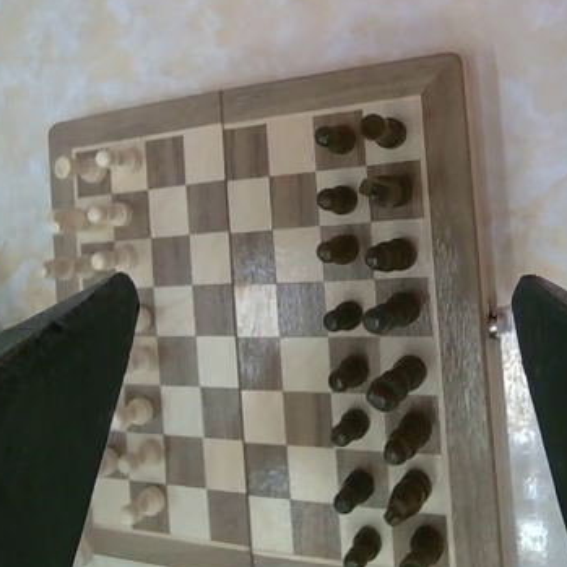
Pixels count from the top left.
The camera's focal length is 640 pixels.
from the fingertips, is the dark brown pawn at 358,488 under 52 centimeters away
Yes.

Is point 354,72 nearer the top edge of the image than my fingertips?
Yes.

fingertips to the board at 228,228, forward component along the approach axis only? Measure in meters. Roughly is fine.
0.15

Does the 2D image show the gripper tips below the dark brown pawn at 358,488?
No.

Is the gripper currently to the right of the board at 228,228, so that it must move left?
Yes.

